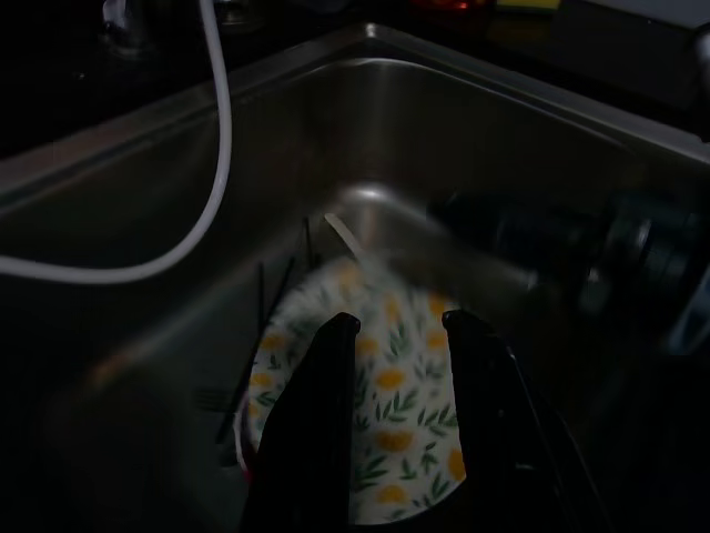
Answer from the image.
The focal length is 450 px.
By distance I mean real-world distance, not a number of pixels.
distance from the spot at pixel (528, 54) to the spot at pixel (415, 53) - 12.0 centimetres
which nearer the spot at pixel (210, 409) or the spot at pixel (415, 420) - the spot at pixel (415, 420)
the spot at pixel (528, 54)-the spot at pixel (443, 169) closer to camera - the spot at pixel (528, 54)
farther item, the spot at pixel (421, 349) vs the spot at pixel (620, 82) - the spot at pixel (620, 82)
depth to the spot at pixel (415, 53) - 50.4 centimetres
